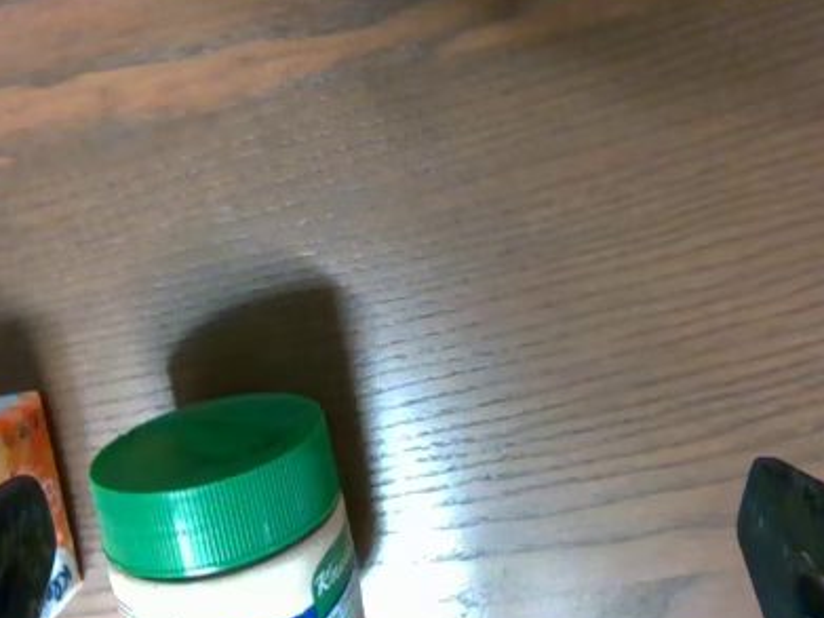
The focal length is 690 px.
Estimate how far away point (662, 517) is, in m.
0.221
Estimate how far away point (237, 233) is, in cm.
21.4
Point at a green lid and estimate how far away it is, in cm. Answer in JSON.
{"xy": [216, 486], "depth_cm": 16.2}
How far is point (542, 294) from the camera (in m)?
0.210
